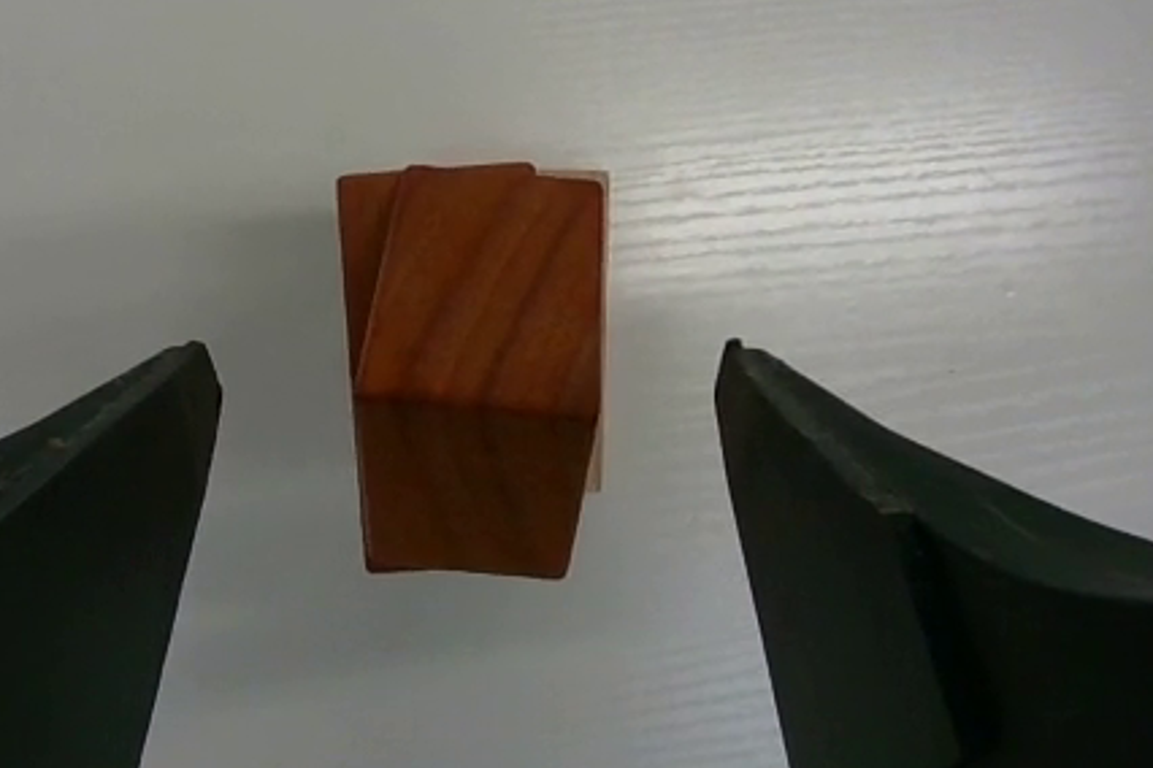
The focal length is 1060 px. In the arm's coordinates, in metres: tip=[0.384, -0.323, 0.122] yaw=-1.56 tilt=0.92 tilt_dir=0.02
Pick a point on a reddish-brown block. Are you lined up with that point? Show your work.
Reddish-brown block: pixel (472, 266)
Going straight down, the gripper lands at: (462, 370)
Offset right in the image ≈ 0.001 m
Offset up in the image ≈ 0.015 m
Image right, in the arm's axes = (cos(yaw), sin(yaw)) = (cos(-1.56), sin(-1.56)) = (0.011, -1.000)
Image up, in the arm's axes = (-sin(yaw), cos(yaw)) = (1.000, 0.011)
Move = offset right × image right + offset up × image up = 0.001 × (0.011, -1.000) + 0.015 × (1.000, 0.011) = (0.015, -0.001) m
Target = tip + move = (0.384, -0.323) + (0.015, -0.001) = (0.399, -0.324) m
Distance to move = √(0.015² + (-0.001)²) = 0.015 m
Lined up (within 0.02 m)? 0.015 < 0.02, so yes
